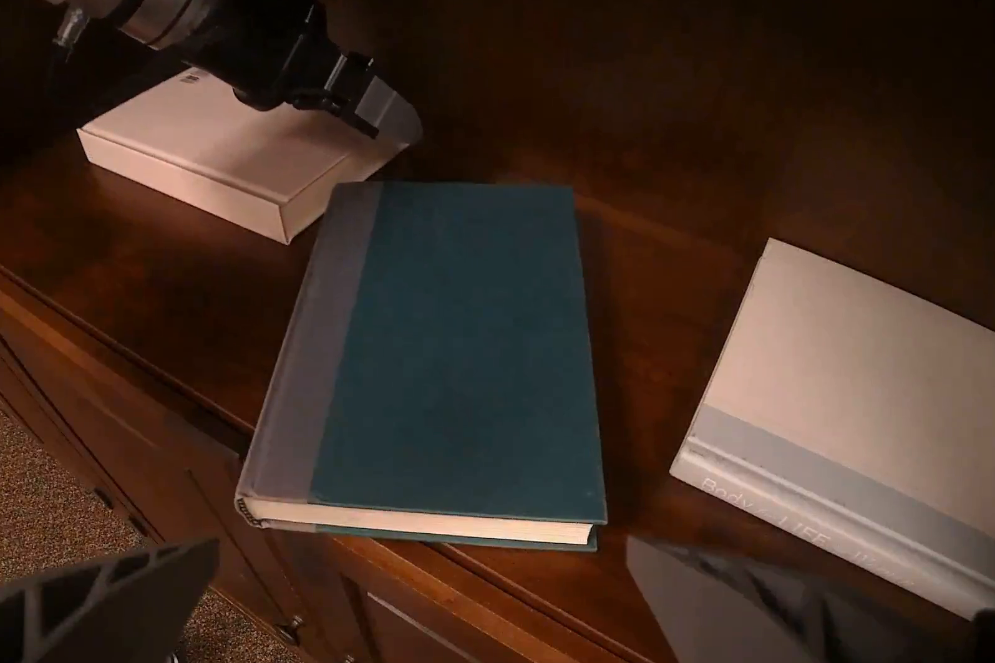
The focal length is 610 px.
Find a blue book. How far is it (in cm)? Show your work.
Position in the image: (456, 355)
Opposite edges: (280, 352), (593, 370)
Apparent size = sqrt((593 - 280)**2 + (370 - 352)**2) = 314 px
Real size ~ 16.0 cm
Distance from the camera = focal length * real size / apparent size = 610 * 16.0 / 314 = 31.1 cm
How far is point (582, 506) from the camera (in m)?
0.25
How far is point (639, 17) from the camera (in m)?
0.33
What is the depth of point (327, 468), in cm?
26.8
